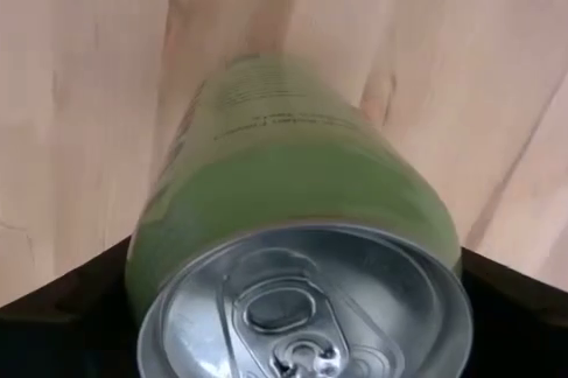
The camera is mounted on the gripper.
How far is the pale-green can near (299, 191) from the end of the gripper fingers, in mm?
50 mm from the fingertips.
